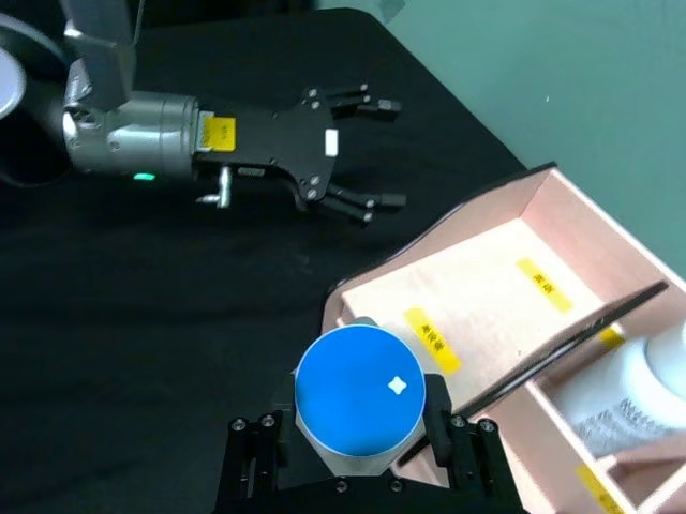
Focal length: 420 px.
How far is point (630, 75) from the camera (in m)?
0.391
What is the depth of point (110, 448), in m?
0.295
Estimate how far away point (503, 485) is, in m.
0.115
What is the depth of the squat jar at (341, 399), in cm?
15.2
